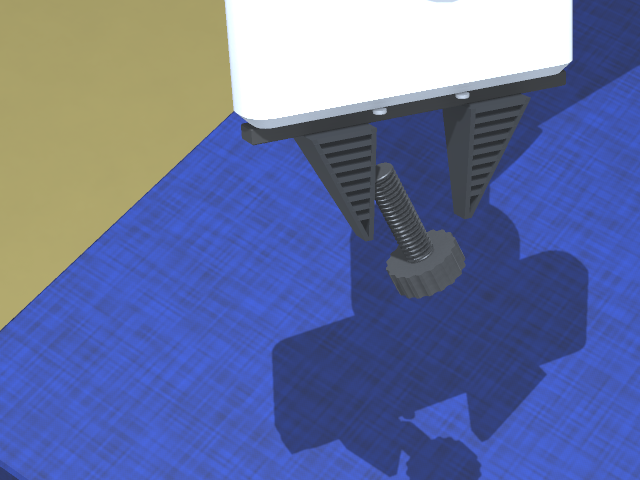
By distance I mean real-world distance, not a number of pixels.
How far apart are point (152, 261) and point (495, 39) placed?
12.34 inches

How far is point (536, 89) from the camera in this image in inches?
23.29

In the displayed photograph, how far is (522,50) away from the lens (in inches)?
22.62

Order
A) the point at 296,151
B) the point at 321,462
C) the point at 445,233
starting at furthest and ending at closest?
the point at 296,151
the point at 321,462
the point at 445,233

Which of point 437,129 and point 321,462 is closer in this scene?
point 321,462

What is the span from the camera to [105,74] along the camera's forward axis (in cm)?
206.2

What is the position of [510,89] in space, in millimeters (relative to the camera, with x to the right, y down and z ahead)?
(71, -56, 587)

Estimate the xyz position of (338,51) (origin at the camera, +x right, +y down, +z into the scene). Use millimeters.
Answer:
(6, -65, 542)

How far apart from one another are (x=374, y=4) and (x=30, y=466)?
32.3 cm

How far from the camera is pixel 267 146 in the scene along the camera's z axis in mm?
880

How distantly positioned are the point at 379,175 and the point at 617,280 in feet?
0.927

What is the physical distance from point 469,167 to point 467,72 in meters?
0.038

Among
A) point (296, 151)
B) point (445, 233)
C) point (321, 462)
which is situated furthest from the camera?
point (296, 151)

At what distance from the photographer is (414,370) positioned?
0.785 meters

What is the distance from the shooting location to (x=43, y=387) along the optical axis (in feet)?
2.557

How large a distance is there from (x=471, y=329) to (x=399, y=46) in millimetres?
278

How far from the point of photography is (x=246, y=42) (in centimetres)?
53.1

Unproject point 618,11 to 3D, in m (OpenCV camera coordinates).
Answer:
(0.180, -0.138, 0.948)

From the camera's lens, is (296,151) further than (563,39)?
Yes

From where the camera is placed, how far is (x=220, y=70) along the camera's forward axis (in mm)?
2065

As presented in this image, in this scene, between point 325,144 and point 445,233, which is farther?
point 445,233

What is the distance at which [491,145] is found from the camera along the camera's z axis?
58.8cm

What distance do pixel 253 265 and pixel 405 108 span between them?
273mm
